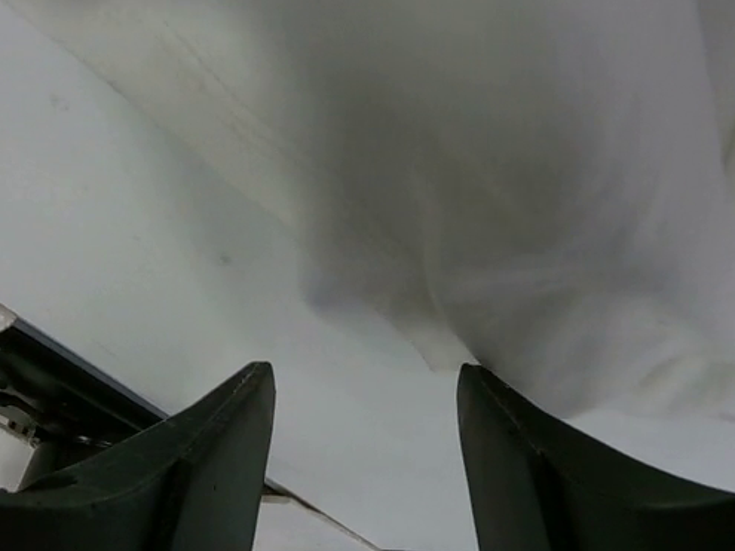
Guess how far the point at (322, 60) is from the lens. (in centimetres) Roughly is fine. 10 centimetres from the camera.
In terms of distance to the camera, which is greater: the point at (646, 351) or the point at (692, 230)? The point at (646, 351) lies farther out.
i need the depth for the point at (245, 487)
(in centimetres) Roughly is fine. It's roughly 12 centimetres from the lens.
